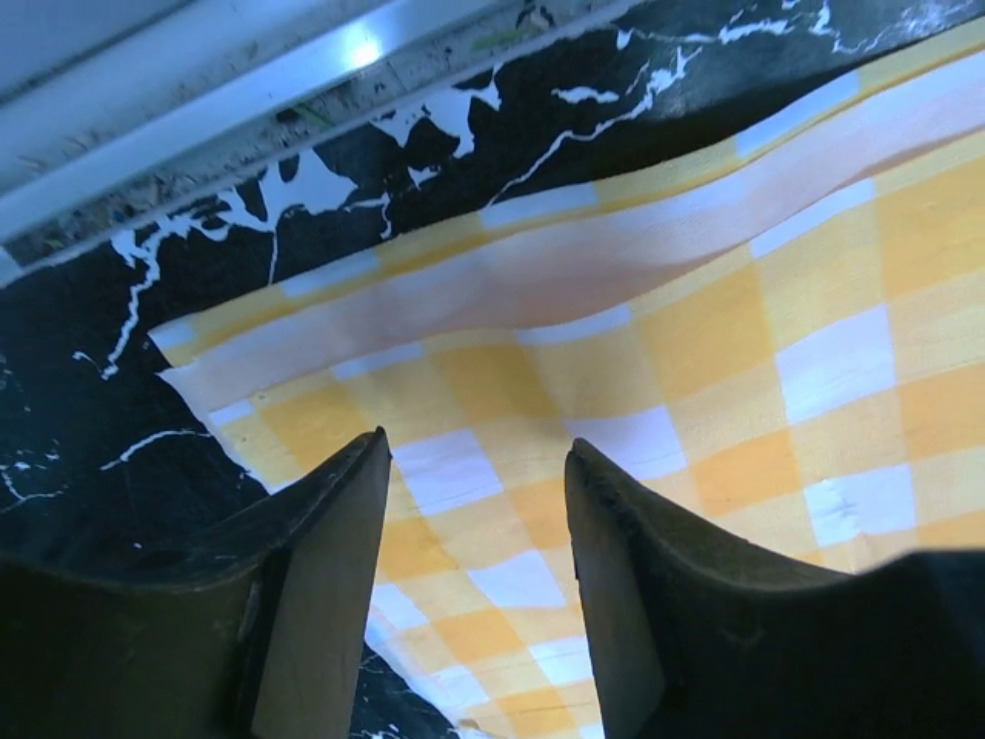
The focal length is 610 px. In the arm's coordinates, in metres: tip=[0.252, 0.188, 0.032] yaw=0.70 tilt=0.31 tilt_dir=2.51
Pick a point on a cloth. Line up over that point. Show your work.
Cloth: pixel (767, 347)
Going straight down, the gripper lands at: (478, 420)
Offset right in the image ~ 0.068 m
Offset up in the image ~ 0.026 m
Image right, in the arm's axes = (cos(yaw), sin(yaw)) = (cos(0.70), sin(0.70)) = (0.765, 0.644)
Image up, in the arm's axes = (-sin(yaw), cos(yaw)) = (-0.644, 0.765)
Move = offset right * image right + offset up * image up = 0.068 * (0.765, 0.644) + 0.026 * (-0.644, 0.765) = (0.035, 0.064) m
Target = tip + move = (0.252, 0.188) + (0.035, 0.064) = (0.287, 0.252) m
Length of the move = sqrt(0.035**2 + 0.064**2) = 0.073 m
Lined up before the move (within 0.02 m)? 0.073 >= 0.02, so no
